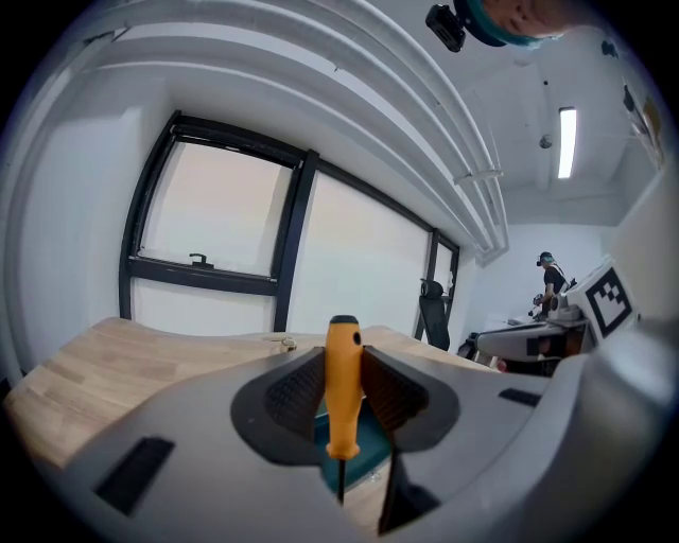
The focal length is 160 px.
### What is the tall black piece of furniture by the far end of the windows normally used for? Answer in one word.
Sitting

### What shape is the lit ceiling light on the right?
A long, thin rectangle

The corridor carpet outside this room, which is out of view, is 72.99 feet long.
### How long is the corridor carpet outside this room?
The corridor carpet is 72.99 feet long.

### Looking at this photo, what's the depth of the surface at <244, 323>?
About 79.0 centimeters

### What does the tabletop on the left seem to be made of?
Light-coloured wood

